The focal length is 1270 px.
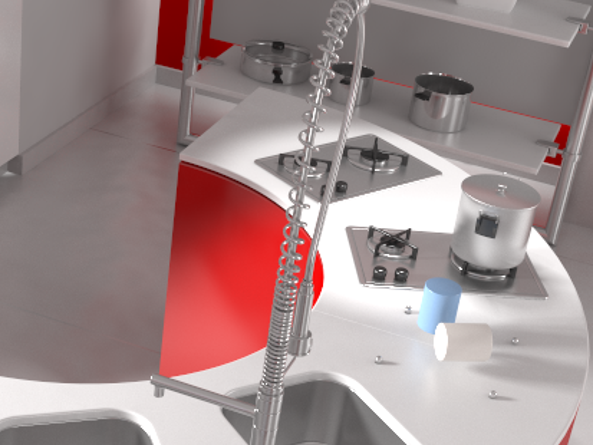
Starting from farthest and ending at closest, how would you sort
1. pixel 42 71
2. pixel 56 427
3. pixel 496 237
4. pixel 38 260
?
pixel 42 71 → pixel 38 260 → pixel 496 237 → pixel 56 427

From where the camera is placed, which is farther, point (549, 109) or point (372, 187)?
point (549, 109)

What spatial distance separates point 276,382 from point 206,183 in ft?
5.11

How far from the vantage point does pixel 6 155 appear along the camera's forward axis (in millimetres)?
5085

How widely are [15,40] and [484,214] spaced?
256cm

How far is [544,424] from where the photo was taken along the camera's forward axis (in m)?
2.55

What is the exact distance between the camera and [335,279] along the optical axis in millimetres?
2969

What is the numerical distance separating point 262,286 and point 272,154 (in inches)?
14.9

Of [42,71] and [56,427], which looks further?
[42,71]

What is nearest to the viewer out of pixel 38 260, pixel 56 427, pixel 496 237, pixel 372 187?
pixel 56 427

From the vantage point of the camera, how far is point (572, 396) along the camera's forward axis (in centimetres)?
265

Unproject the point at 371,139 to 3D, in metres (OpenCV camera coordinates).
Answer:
(0.22, -0.24, 3.72)

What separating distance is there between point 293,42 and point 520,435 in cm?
330

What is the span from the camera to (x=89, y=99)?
18.7 ft

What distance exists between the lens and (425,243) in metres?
3.18

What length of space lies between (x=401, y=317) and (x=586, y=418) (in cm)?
156

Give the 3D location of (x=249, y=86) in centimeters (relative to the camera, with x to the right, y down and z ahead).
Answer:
(-20, -56, 529)

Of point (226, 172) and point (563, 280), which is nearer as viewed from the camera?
point (563, 280)

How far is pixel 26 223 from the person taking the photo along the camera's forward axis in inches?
191

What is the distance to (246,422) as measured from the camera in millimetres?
2570

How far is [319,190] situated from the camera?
133 inches

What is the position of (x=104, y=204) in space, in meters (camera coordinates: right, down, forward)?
(-0.77, -0.07, 5.08)

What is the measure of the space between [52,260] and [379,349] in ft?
7.21
